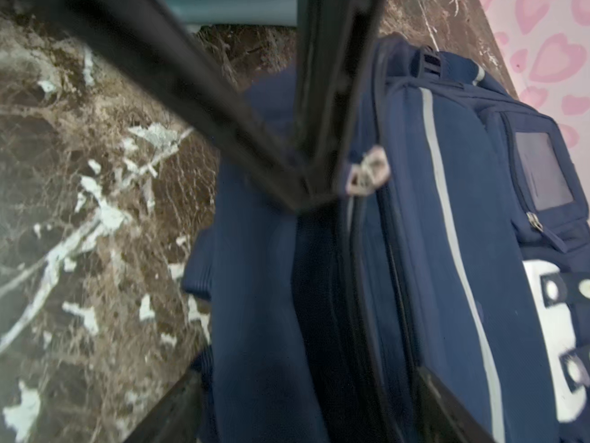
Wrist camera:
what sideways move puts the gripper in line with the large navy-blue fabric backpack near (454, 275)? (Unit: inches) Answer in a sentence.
The TCP must translate sideways to align with the large navy-blue fabric backpack near (454, 275), by 2.9 in to the right.

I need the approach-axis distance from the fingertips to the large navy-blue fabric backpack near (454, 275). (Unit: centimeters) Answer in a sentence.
The forward distance from the fingertips along the gripper's axis to the large navy-blue fabric backpack near (454, 275) is 5.8 cm.

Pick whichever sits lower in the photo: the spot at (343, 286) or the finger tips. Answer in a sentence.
In the photo, the finger tips appear lower than the spot at (343, 286).

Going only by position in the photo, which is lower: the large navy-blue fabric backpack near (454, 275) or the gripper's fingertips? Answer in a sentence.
The gripper's fingertips are lower in the photo.

